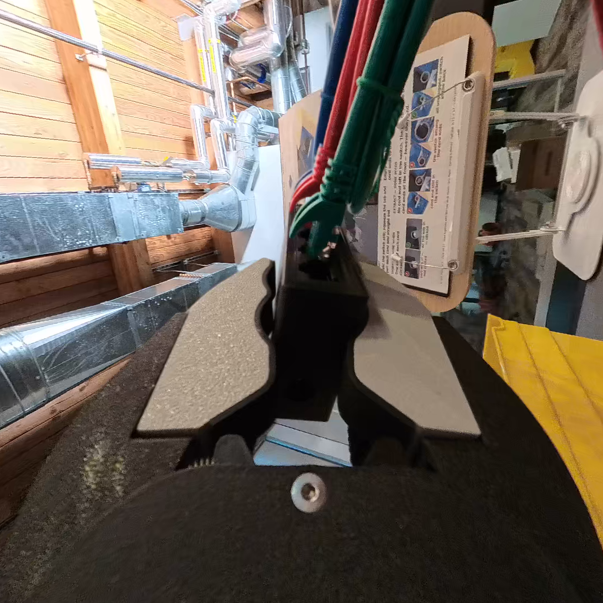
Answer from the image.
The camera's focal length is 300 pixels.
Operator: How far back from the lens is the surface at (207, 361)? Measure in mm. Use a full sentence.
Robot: From the viewpoint of this photo, the surface at (207, 361) is 79 millimeters away.
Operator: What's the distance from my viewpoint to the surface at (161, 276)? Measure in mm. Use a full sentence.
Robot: The surface at (161, 276) has a depth from the camera of 3027 millimeters.
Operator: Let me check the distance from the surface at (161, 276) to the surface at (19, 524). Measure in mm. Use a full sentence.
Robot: The straight-line distance between the surface at (161, 276) and the surface at (19, 524) is 3274 millimeters.
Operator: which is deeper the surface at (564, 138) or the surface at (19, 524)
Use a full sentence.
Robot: Of the two, the surface at (564, 138) and the surface at (19, 524), the farther is the surface at (564, 138).
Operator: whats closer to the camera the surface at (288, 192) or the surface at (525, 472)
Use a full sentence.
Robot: From the camera's viewpoint, the closer of the surface at (288, 192) and the surface at (525, 472) is the surface at (525, 472).
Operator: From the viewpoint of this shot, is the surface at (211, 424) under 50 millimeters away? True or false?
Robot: false
